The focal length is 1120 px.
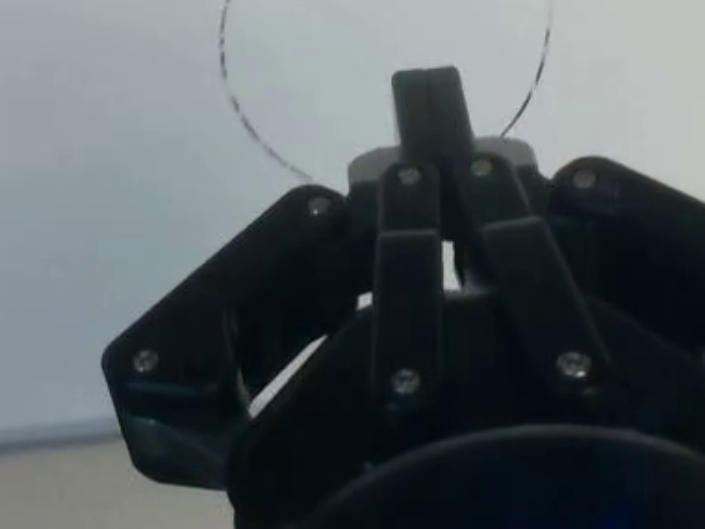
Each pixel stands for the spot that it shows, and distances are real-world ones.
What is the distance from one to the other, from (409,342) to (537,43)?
13.73 inches

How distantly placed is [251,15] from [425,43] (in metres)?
0.072

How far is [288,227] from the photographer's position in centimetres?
18.5

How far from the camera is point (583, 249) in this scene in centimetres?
18.6

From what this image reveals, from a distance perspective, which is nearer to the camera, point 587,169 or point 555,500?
point 555,500

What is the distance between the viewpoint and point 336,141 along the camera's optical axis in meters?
0.487

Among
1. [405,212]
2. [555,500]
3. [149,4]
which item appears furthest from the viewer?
[149,4]

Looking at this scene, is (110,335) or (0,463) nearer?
(110,335)

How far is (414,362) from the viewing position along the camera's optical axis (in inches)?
5.42

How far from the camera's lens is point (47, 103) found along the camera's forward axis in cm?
47.0

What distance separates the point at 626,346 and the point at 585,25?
1.133ft

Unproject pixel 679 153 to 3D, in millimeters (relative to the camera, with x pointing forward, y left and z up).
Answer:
(500, -141, 48)

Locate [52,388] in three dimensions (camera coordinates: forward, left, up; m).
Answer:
(0.555, 0.149, -0.062)

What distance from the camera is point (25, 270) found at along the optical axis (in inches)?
20.26

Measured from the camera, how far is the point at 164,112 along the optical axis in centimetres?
47.4

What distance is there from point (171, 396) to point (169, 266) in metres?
0.364

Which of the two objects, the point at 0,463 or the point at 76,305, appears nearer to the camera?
the point at 76,305

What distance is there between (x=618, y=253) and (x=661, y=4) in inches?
12.15

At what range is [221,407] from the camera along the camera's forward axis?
0.525ft

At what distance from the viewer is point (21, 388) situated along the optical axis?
1.818 ft

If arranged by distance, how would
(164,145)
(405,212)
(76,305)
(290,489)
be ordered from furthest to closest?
(76,305) → (164,145) → (405,212) → (290,489)

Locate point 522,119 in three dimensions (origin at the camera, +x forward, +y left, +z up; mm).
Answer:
(487, -72, 62)

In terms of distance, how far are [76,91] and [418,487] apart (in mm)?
383
